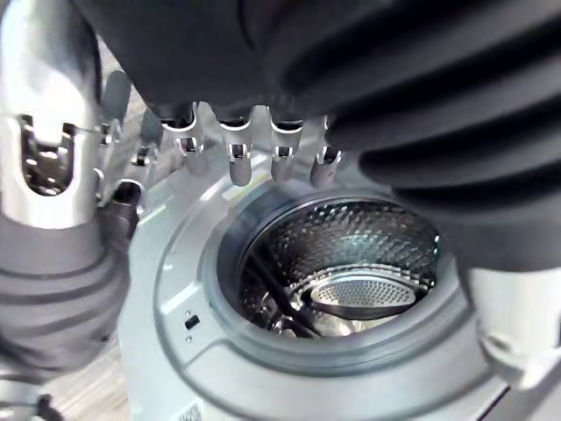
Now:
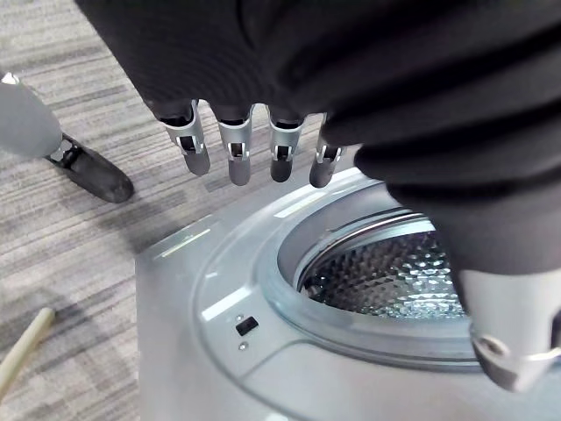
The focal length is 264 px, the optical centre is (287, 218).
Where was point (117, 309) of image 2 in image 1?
hidden
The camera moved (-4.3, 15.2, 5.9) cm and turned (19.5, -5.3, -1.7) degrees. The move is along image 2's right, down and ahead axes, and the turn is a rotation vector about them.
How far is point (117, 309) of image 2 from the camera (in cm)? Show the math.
In image 1: hidden, so can't triangulate
Depth ≈ 51.6 cm
